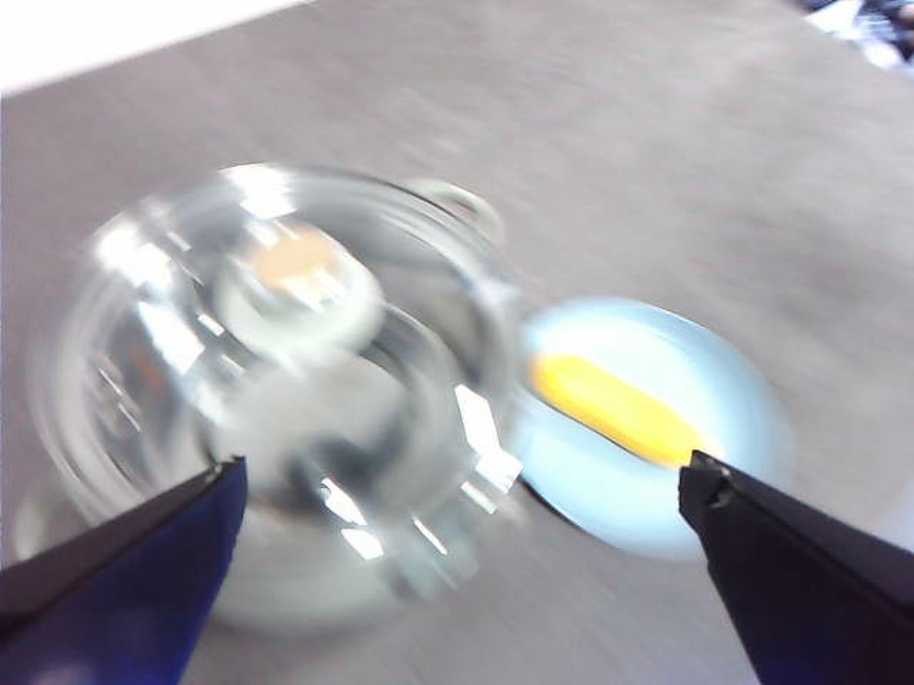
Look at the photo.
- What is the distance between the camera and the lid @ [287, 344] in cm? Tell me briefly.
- 30.2 cm.
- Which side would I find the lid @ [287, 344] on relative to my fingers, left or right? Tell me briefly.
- Confirmed: left.
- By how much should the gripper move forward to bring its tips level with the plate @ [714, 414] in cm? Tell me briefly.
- That'd be 32.2 cm.
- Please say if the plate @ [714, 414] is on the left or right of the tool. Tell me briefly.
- Right, I think.
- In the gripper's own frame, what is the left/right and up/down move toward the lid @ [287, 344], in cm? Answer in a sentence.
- It's 8.4 cm left and 3.5 cm down in the gripper's frame.
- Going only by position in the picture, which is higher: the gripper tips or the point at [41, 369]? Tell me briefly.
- The point at [41, 369] is higher in the picture.
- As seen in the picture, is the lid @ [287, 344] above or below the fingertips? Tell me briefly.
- In the picture, the lid @ [287, 344] is above the fingertips.
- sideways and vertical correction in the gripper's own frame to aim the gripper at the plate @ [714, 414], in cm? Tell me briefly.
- The gripper should go 18.4 cm right and 14.9 cm down.
